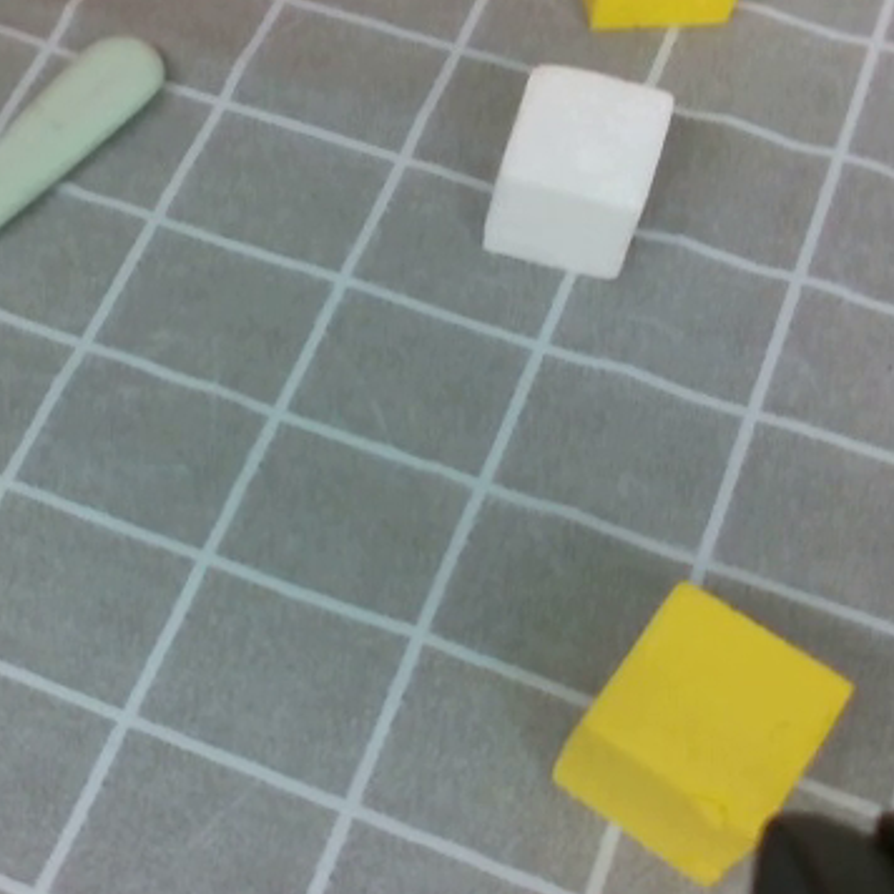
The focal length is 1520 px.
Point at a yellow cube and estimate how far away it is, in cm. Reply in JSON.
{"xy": [701, 724], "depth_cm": 26.5}
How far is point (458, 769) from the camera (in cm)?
29.7
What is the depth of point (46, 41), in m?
0.386
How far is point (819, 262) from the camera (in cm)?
35.1
